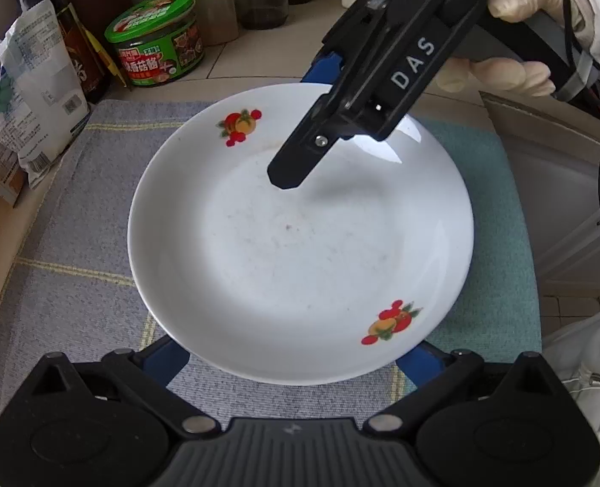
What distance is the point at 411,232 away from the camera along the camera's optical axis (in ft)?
0.548

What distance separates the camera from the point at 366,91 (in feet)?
0.317

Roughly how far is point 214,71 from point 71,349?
0.976 feet

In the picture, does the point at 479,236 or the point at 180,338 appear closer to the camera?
the point at 180,338

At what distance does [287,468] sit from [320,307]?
0.109m

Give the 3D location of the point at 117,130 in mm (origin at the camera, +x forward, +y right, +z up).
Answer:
(257, -175, 111)

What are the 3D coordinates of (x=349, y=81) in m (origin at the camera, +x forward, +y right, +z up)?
(0.110, 0.019, 0.062)

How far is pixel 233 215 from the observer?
0.181 m

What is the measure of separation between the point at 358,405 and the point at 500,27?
0.724 ft

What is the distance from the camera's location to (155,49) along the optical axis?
251mm

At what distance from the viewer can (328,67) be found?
0.630 ft

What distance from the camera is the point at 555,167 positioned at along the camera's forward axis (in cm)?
40.3

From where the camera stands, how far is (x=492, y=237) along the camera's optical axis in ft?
0.683

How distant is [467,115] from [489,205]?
0.367ft

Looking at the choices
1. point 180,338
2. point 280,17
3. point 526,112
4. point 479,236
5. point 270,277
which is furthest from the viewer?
point 280,17

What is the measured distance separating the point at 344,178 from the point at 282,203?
0.133 ft

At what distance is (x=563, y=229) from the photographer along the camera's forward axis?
1.809ft

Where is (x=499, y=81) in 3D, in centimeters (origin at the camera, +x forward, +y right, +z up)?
(12.9, 10.7, 8.8)

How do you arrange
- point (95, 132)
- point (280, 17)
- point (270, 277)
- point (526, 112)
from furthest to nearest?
point (280, 17) → point (526, 112) → point (95, 132) → point (270, 277)

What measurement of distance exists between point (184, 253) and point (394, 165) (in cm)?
12.9

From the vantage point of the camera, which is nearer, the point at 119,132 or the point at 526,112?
the point at 119,132

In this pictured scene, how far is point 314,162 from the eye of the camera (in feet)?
0.458

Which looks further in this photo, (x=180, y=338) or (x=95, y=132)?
(x=95, y=132)
